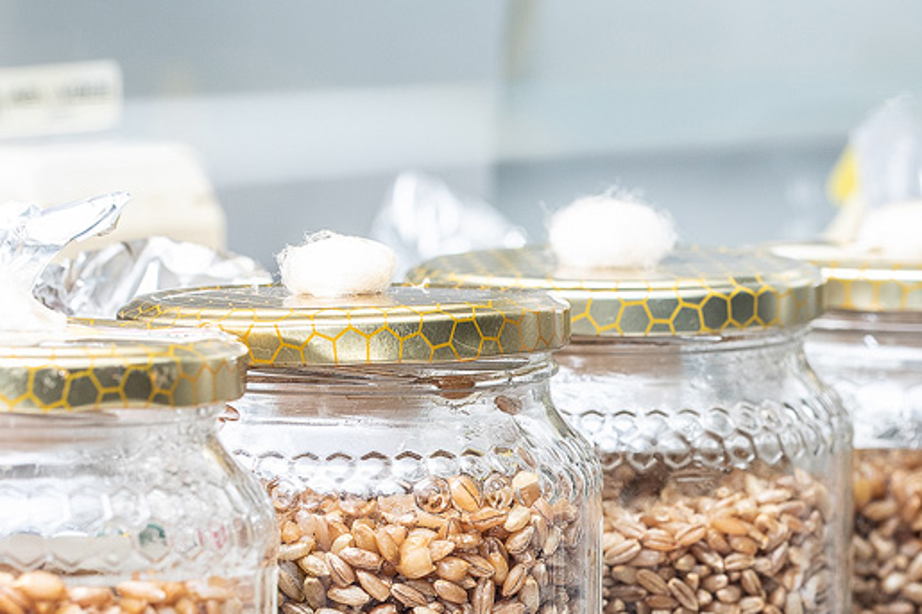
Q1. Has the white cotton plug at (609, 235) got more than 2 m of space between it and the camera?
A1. No

